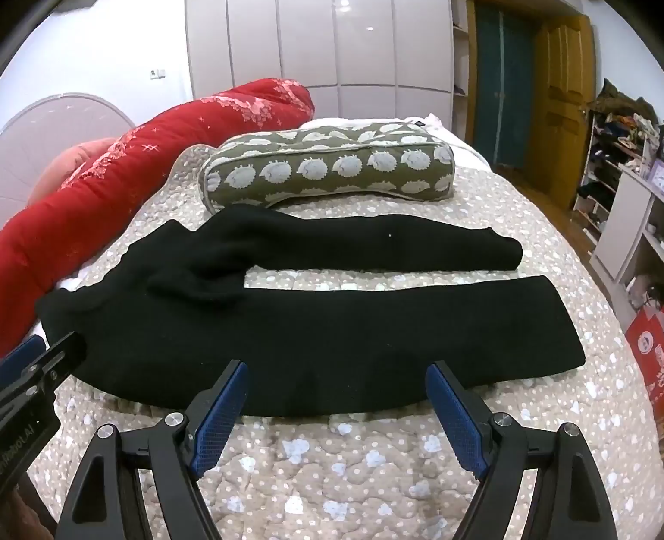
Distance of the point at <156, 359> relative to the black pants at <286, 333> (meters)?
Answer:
0.114 m.
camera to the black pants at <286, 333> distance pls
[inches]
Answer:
7.7 in.
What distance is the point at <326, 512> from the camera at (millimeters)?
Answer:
105 mm.
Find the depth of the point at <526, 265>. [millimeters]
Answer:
252 mm.
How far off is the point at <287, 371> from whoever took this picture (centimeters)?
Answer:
17.3 cm.
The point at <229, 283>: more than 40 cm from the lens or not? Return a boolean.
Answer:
False
